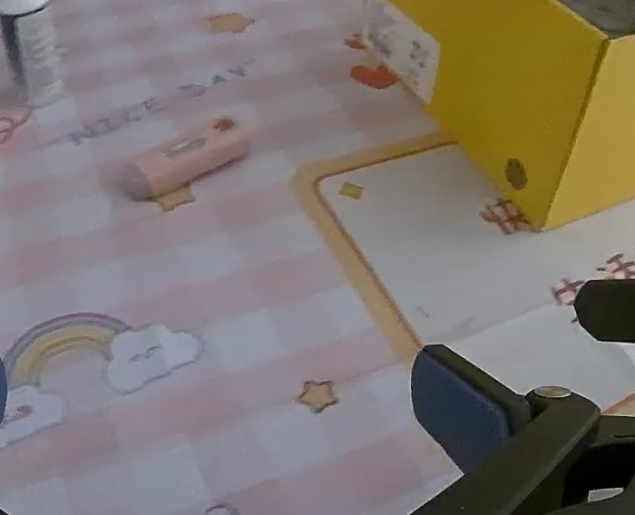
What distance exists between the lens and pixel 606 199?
0.36m

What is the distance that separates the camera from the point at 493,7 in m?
0.33

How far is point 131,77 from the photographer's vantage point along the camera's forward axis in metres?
0.43

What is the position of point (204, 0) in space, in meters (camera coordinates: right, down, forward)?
(-0.089, -0.210, 0.521)

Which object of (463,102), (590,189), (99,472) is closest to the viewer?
(99,472)

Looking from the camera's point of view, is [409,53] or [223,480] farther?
[409,53]

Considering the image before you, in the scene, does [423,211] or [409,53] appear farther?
[409,53]

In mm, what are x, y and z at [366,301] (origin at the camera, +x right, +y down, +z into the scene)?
(23, 21, 316)

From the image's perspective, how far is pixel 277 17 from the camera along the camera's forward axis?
506mm

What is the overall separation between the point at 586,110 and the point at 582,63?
2.2 centimetres

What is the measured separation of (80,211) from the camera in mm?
341

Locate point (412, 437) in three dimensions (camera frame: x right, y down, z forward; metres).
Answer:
(0.040, 0.073, 0.268)

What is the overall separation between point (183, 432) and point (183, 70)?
270 millimetres

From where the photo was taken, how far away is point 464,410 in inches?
4.74

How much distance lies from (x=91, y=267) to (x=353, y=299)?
0.13m

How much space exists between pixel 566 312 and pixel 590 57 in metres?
0.12

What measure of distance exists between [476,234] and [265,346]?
0.13 m

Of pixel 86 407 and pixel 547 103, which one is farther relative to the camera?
pixel 547 103

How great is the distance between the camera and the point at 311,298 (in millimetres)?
314

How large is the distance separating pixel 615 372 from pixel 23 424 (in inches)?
10.32

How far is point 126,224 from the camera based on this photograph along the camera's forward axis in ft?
1.11

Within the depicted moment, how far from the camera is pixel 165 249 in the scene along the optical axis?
1.077ft

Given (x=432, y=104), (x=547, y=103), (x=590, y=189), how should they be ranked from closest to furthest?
(x=547, y=103) → (x=590, y=189) → (x=432, y=104)
